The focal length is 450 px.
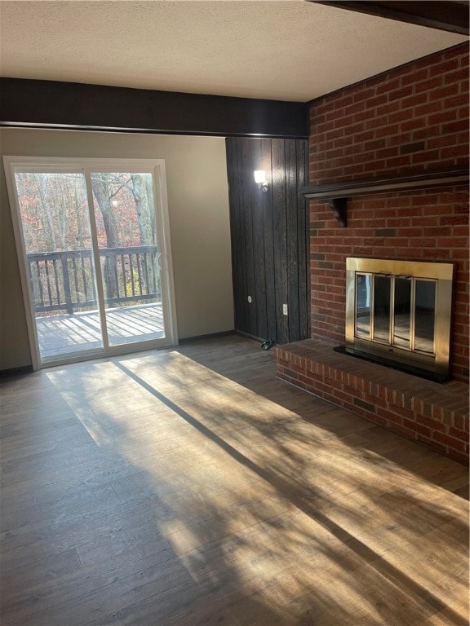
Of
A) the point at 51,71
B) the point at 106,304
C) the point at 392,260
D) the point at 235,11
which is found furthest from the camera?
the point at 106,304

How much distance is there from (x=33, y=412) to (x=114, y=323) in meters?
1.60

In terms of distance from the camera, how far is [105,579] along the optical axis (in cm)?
178

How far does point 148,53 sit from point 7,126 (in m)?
1.03

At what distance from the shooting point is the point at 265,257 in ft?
15.2

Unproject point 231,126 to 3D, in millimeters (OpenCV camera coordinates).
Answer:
(-27, -1356, 3238)

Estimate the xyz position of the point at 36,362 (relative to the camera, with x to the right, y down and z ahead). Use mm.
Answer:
(-1973, 490, 4422)

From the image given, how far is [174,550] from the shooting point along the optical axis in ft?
6.29

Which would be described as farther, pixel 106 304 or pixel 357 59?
pixel 106 304

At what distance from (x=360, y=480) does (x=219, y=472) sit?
0.76 metres

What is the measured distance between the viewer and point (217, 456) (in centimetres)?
267

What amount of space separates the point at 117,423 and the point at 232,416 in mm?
829

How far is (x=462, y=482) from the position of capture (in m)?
2.29

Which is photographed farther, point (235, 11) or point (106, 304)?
point (106, 304)

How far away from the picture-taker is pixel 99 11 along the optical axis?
1818mm

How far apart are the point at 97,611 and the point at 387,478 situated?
1515 mm

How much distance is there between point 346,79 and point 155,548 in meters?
3.05

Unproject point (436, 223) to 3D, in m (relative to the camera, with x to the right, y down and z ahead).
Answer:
(1.23, -0.55, 2.72)

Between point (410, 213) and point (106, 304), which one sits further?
point (106, 304)

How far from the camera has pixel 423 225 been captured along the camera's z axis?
280 centimetres

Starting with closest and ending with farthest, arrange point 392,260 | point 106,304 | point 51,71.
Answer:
point 51,71
point 392,260
point 106,304

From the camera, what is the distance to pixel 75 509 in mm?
2244

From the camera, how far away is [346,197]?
3.24 meters
